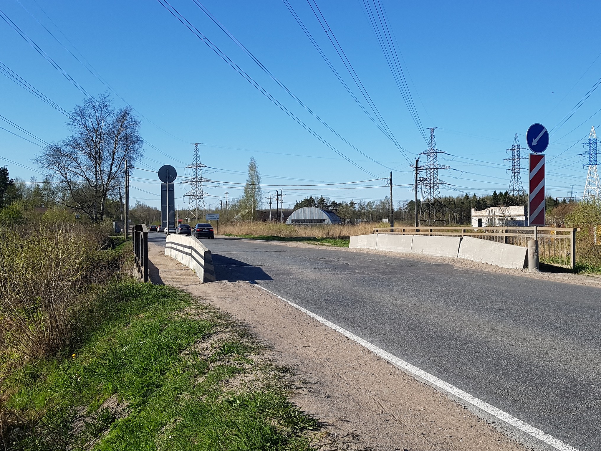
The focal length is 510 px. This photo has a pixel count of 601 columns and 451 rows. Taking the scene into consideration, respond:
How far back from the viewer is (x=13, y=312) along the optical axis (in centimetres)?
905

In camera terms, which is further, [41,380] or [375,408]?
[41,380]

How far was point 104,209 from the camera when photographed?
199 ft

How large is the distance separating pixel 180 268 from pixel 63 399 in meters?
8.55

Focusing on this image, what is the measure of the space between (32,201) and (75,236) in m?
32.4

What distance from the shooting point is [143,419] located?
5199mm

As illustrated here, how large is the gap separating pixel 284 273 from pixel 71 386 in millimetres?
7774

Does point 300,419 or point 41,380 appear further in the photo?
point 41,380

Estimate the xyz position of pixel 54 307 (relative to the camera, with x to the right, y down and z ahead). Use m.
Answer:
(-4.33, 1.43, 9.50)

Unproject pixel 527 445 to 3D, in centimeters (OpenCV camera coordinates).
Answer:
(155, 150, 348)

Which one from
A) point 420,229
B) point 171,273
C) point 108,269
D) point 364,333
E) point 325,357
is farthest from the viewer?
point 420,229

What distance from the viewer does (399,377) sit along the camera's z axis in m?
5.04

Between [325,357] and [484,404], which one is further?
[325,357]

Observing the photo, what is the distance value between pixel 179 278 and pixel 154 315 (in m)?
4.69

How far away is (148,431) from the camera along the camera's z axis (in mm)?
4855

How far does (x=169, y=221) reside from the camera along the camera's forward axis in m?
17.8

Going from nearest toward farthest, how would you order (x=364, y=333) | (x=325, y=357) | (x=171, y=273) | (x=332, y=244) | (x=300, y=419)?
(x=300, y=419) → (x=325, y=357) → (x=364, y=333) → (x=171, y=273) → (x=332, y=244)

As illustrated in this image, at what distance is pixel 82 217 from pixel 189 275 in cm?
4015

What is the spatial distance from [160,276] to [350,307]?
22.6 ft

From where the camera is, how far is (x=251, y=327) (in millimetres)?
7643

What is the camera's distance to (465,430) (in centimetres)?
376

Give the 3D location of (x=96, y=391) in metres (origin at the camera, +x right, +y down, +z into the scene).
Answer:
(-2.69, 2.19, 7.17)

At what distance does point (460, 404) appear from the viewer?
14.0 feet
